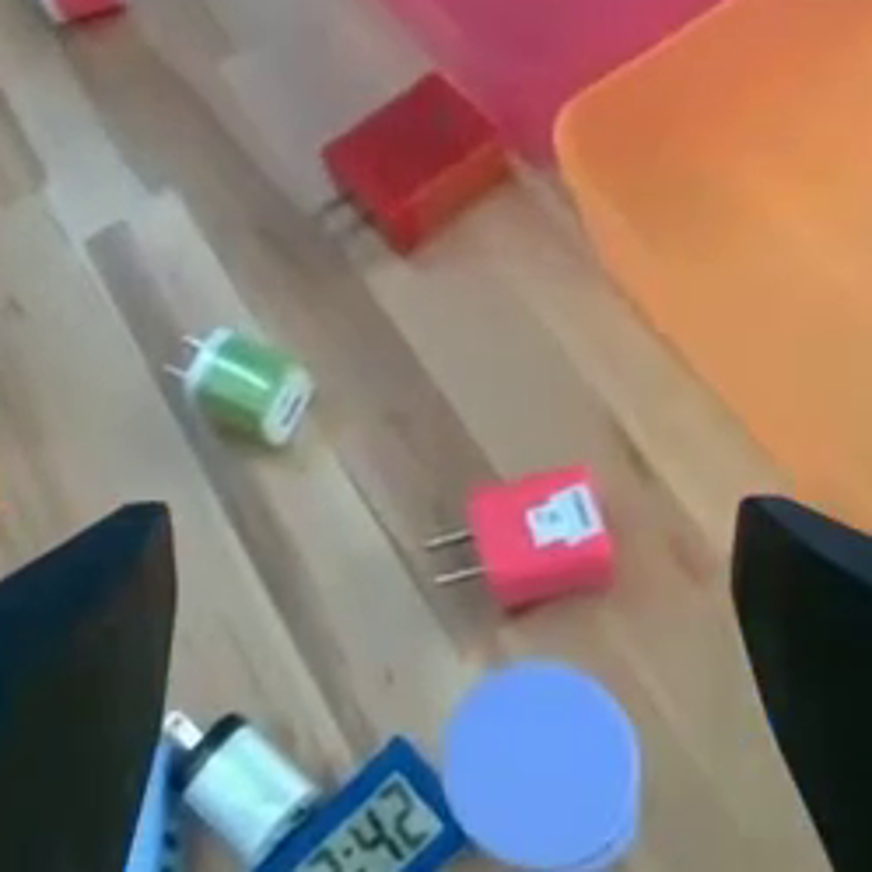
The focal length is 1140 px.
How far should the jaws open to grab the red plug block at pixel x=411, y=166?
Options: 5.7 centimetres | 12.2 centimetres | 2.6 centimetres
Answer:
5.7 centimetres
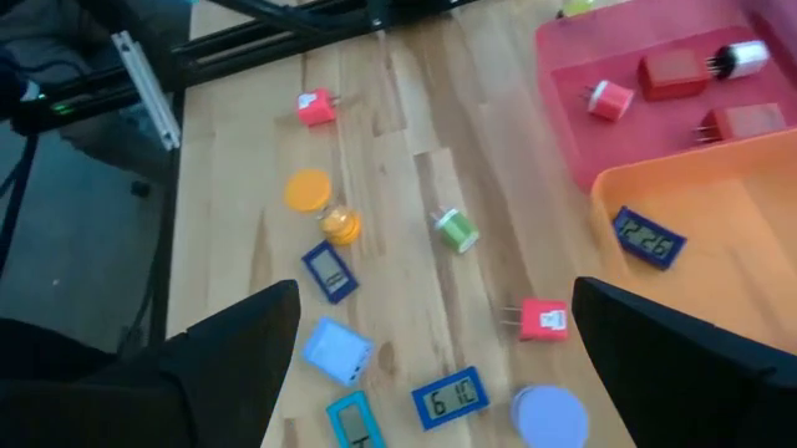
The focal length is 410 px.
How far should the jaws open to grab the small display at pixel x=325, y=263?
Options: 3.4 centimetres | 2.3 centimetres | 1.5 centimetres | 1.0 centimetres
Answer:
3.4 centimetres
